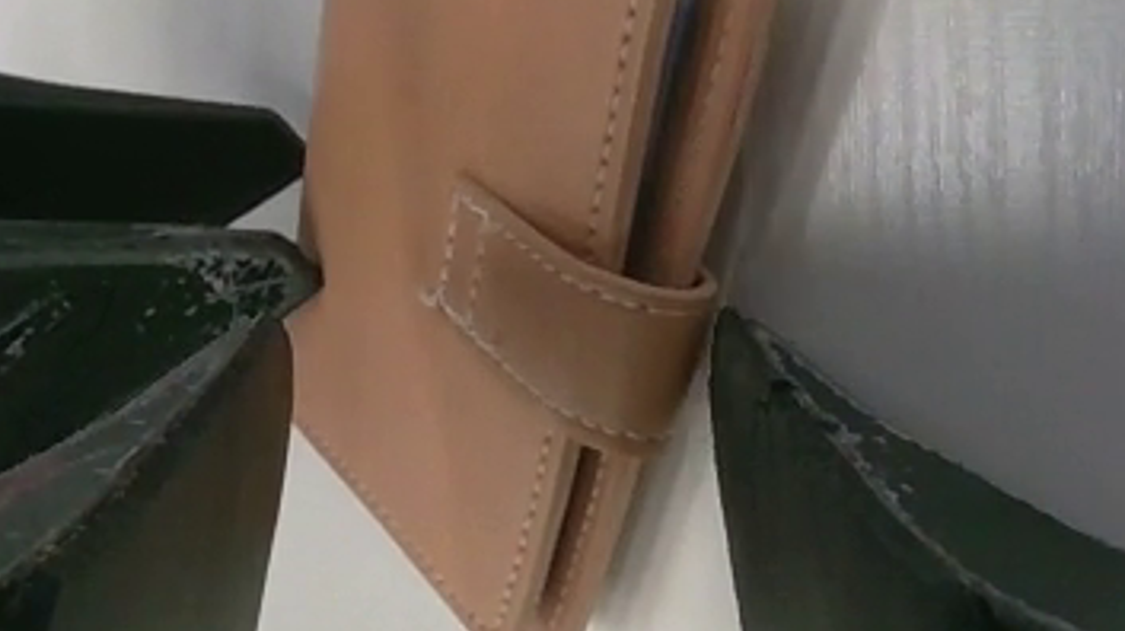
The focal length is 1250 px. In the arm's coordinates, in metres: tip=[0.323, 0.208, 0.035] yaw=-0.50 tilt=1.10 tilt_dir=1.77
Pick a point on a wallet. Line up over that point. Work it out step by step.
Wallet: pixel (540, 62)
Where the gripper would land: (522, 342)
Offset right in the image ~ 0.004 m
Offset up in the image ~ 0.034 m
Image right, in the arm's axes = (cos(yaw), sin(yaw)) = (cos(-0.50), sin(-0.50)) = (0.878, -0.479)
Image up, in the arm's axes = (-sin(yaw), cos(yaw)) = (0.479, 0.878)
Move = offset right * image right + offset up * image up = 0.004 * (0.878, -0.479) + 0.034 * (0.479, 0.878) = (0.020, 0.028) m
Goal = tip + move = (0.323, 0.208) + (0.020, 0.028) = (0.343, 0.236) m
Length of the move = sqrt(0.020**2 + 0.028**2) = 0.034 m
Lined up to begin with (within 0.02 m)? 0.034 >= 0.02, so no
